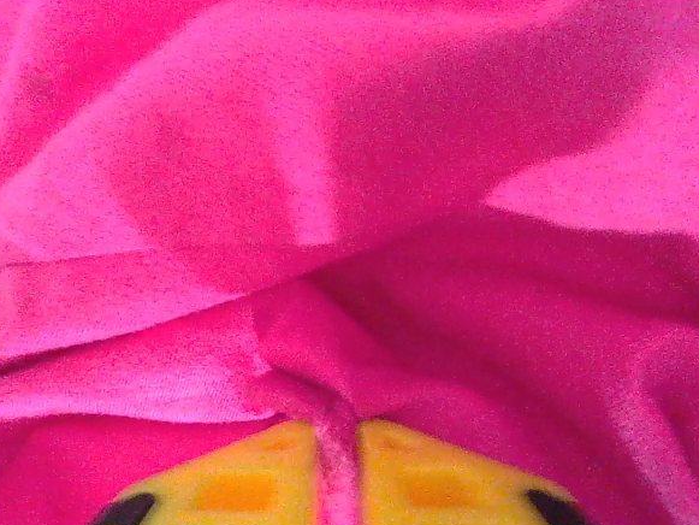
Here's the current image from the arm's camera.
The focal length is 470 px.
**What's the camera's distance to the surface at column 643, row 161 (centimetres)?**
9.0

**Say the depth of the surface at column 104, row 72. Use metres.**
0.103

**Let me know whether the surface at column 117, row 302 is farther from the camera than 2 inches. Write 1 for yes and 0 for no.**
1

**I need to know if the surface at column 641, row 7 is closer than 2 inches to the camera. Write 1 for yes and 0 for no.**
0

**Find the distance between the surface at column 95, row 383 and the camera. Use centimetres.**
9.9

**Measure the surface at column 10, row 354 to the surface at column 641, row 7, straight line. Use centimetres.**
14.4

